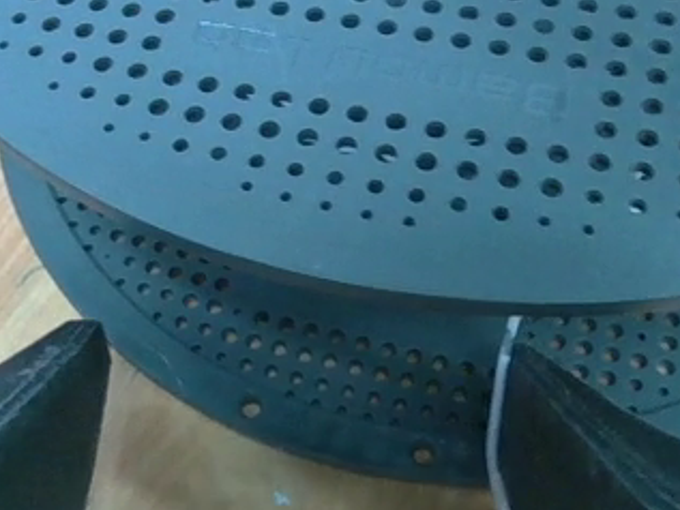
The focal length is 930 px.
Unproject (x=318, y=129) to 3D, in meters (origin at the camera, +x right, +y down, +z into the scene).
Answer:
(-0.003, -0.015, 0.109)

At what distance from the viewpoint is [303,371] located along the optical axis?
6.10 inches

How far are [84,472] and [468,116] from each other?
0.259 feet

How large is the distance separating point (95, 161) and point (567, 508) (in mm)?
68

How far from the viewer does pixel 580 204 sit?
0.332ft

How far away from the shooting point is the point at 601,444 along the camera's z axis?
0.329ft

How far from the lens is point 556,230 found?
0.328ft

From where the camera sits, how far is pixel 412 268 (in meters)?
0.098

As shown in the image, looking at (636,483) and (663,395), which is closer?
(636,483)

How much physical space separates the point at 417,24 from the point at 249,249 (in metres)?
0.038

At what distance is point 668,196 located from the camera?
0.333ft

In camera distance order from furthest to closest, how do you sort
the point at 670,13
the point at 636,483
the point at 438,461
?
the point at 438,461, the point at 670,13, the point at 636,483

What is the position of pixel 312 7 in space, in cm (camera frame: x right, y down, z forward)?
(-0.4, -3.2, 11.8)

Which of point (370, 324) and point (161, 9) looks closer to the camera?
point (161, 9)

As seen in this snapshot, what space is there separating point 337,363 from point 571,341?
0.039 m

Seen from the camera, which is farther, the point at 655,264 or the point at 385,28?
the point at 385,28

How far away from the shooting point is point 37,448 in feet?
0.372

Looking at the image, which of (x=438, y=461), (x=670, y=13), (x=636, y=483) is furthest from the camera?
(x=438, y=461)

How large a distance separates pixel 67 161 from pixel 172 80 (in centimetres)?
1.8

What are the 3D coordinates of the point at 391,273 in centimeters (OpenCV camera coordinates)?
(0.5, 0.2, 9.8)

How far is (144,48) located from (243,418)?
6.5cm

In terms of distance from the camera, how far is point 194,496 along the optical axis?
0.502 ft

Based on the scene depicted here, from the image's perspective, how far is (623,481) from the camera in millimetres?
91
